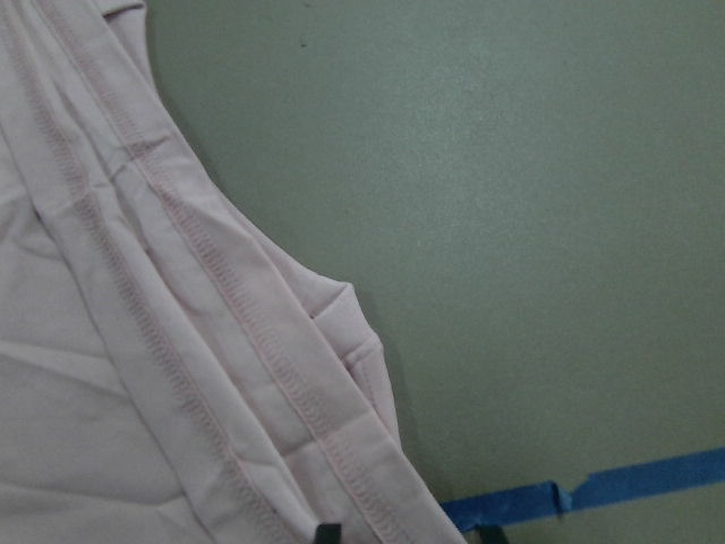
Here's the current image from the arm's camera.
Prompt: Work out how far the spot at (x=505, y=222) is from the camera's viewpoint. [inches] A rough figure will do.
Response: 8

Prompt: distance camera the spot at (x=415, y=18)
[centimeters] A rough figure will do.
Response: 22

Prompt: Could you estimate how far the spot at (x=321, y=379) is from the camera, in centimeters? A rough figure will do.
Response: 17

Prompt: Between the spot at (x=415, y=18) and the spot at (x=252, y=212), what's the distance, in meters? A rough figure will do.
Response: 0.11

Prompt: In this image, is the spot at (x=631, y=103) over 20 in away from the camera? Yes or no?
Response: No.

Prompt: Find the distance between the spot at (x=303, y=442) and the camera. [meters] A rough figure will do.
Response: 0.16

